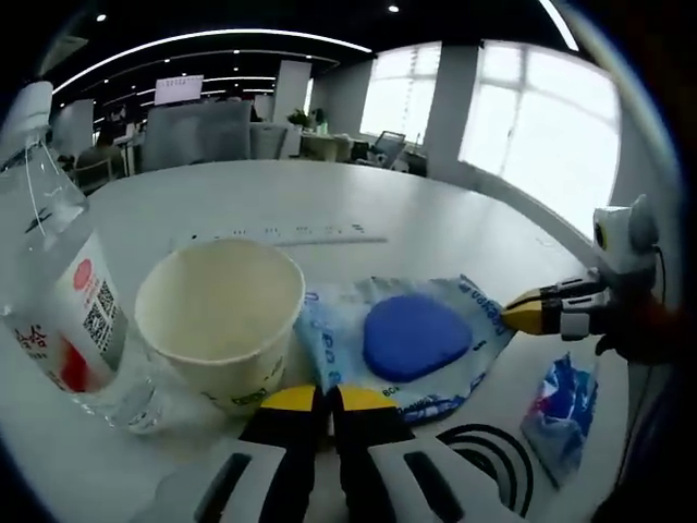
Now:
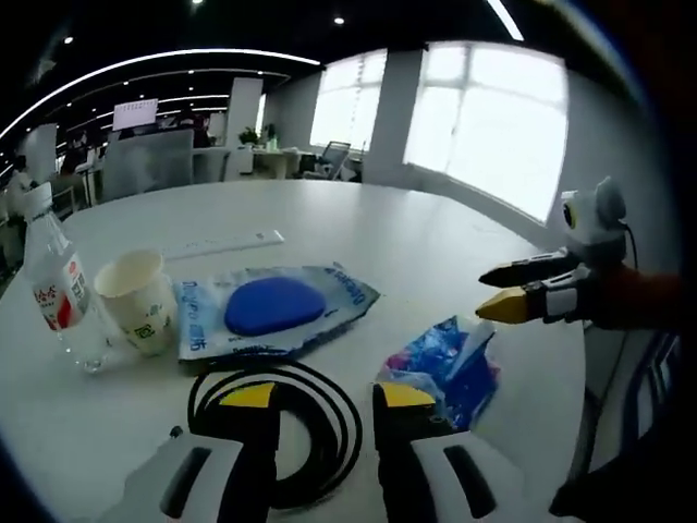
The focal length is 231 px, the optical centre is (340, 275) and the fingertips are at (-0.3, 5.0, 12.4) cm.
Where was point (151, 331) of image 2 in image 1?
[263, 394]
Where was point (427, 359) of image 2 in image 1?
[562, 401]
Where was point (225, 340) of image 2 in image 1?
[379, 393]
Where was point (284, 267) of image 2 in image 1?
[413, 279]
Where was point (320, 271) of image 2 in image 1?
[454, 289]
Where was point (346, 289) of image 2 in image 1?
[487, 315]
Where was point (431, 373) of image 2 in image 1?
[573, 419]
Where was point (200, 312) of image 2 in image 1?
[336, 347]
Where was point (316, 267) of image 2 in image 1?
[446, 281]
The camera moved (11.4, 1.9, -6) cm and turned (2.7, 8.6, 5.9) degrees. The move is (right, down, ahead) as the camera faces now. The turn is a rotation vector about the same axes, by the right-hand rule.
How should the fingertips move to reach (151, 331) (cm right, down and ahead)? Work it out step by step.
In image 1: (263, 394)
Lens distortion: noticeable, but triangulation still works here
With the camera's turn undone = (263, 394) rotated by (-2.7, -8.6, -5.9) degrees = (234, 426)
Disparity in y = 426 - 331 = 95 px
Pixels from centre = 426 - 275 = 151 px
Depth = (focal length * move down - pixels from centre * move ahead) / disparity = (231 * 1.9 - 151 * (-6)) / 95 = (438.9 - (-906)) / 95 = 1344.9 / 95 = 14.2 cm
Right of the camera ≈ -15.9 cm
Down from the camera ≈ 4.7 cm
Offset = (right, down, depth) - fingertips = (-15.9, 4.7, 14.2) - (-0.3, 5.0, 12.4) = (-15.6, -0.3, 1.8) cm
Between the fingers? no
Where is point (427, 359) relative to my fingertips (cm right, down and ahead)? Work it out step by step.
In image 1: (562, 401)
Lens distortion: too large to triangulate
Depth by eye ≈ 18.1 cm
Right of the camera ≈ 7.5 cm
Down from the camera ≈ 7.2 cm
Offset = (right, down, depth) - fingertips = (7.5, 7.2, 18.1) - (-0.3, 5.0, 12.4) = (7.8, 2.2, 5.7) cm
Between the fingers? no
